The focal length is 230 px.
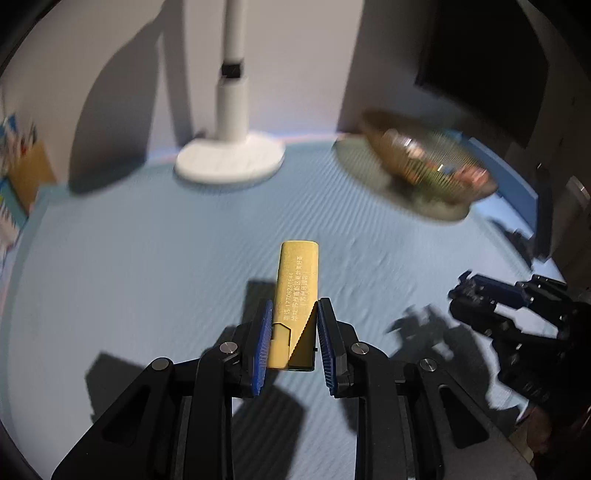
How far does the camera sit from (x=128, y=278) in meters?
0.163

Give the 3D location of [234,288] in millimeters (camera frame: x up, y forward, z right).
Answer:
(-33, 174, -46)

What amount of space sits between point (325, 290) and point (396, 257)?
0.088m

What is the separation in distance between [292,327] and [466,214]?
0.355 m

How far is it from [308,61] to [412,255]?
1.183 feet

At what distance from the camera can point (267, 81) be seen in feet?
1.023

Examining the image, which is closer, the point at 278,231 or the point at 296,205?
the point at 278,231

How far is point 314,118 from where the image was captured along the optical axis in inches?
15.67

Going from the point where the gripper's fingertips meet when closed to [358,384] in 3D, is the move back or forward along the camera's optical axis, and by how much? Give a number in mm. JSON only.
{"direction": "back", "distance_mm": 66}

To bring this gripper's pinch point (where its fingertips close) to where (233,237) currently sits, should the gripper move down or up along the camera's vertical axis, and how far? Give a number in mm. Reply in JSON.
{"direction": "up", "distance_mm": 43}

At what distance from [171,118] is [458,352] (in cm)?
49.3

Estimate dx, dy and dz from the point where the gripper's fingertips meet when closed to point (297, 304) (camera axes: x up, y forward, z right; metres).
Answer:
(0.005, -0.015, 0.003)

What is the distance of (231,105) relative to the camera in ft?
0.867

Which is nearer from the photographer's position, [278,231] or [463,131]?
[278,231]

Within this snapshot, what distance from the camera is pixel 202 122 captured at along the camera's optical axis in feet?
1.084

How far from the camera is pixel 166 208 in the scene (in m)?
0.226

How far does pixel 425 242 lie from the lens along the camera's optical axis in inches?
9.18

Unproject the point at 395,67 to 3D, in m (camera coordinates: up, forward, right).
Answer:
(0.389, 0.339, 0.222)

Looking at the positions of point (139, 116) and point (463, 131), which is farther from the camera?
point (463, 131)

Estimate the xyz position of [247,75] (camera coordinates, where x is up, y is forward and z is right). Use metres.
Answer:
(0.282, 0.291, -0.075)

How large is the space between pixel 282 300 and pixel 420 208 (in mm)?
260

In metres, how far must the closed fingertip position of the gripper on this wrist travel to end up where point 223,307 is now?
0.061

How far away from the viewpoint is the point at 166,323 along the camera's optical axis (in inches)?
5.71

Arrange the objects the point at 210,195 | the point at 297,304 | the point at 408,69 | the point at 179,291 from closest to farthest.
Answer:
the point at 297,304, the point at 179,291, the point at 210,195, the point at 408,69

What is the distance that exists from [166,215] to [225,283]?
112mm

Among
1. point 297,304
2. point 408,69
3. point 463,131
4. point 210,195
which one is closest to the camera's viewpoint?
point 297,304

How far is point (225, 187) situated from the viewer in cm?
25.9
